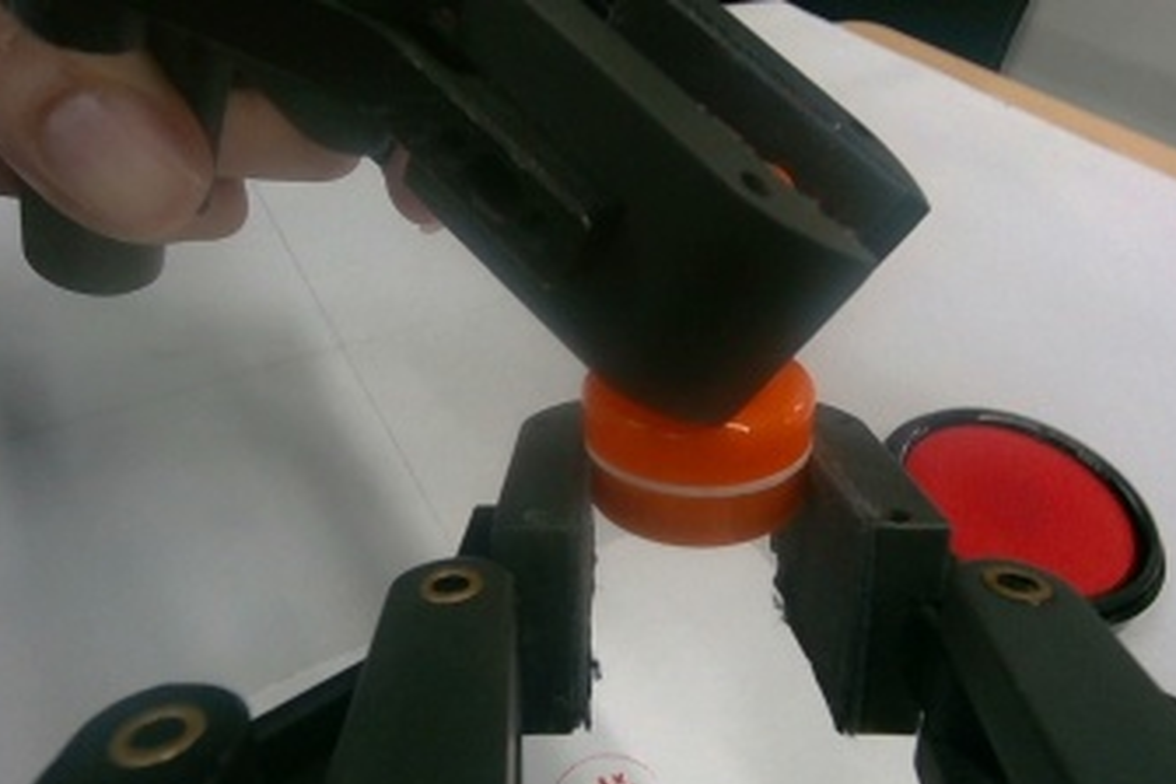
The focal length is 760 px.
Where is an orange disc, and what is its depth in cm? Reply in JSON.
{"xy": [698, 484], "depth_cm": 8.0}
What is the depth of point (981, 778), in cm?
6.5
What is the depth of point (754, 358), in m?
0.086
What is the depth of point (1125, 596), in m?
0.169
